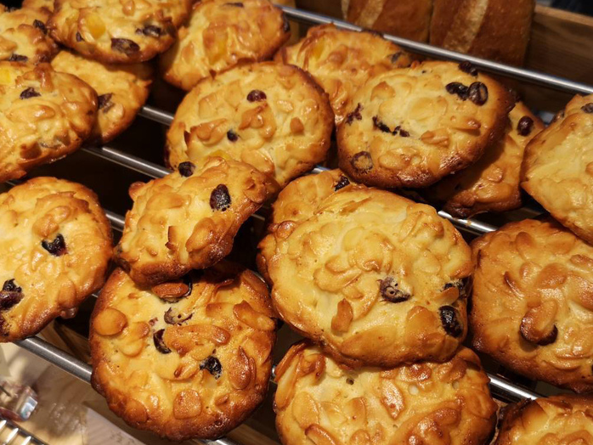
The almond cookie at x=384, y=423 is at a depth of 13.6 inches.
